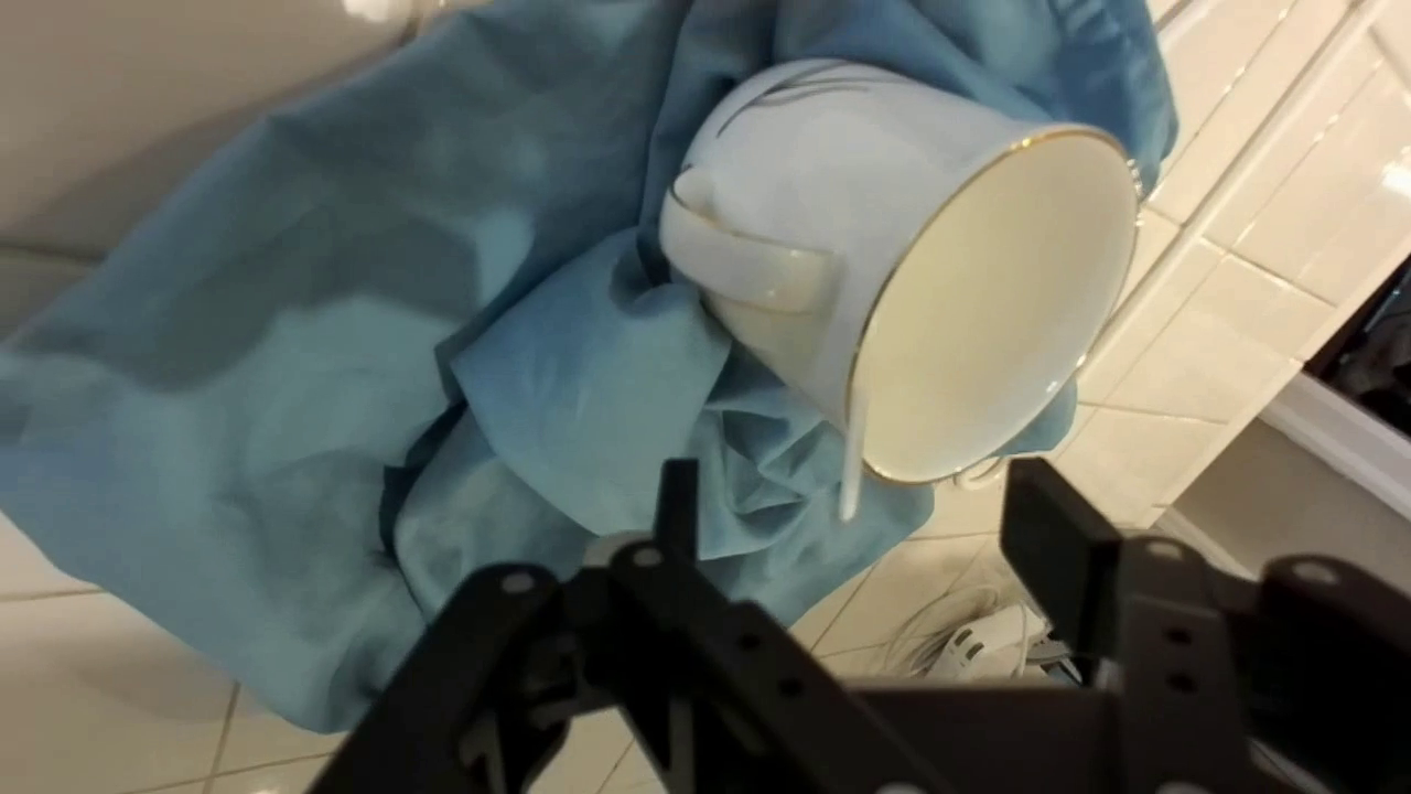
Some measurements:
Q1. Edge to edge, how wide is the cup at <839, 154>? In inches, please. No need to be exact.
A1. Approx. 3in.

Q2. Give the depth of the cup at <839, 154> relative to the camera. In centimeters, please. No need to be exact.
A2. Approx. 17cm.

